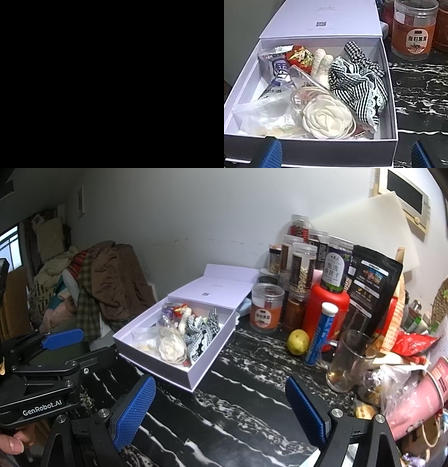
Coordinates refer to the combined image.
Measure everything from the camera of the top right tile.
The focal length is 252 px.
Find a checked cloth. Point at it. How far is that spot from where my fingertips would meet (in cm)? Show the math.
Where the fingertips would meet: at (343, 140), depth: about 13.1 cm
Checked cloth: at (357, 85), depth: about 33.7 cm
Ahead = object depth - fingertip depth = 33.7 - 13.1 = 20.6 cm
Right of the fingertips: about 1.8 cm
Down from the fingertips: about -2.1 cm
Distance = sqrt(ahead^2 + right^2 + down^2) = sqrt(20.6^2 + 1.8^2 + (-2.1)^2) = 20.8 cm
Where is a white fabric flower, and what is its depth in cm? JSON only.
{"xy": [326, 120], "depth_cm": 32.0}
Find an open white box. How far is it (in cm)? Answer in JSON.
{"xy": [303, 155], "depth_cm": 28.6}
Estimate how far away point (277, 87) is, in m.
0.370
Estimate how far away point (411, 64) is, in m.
0.471
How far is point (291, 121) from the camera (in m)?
0.329
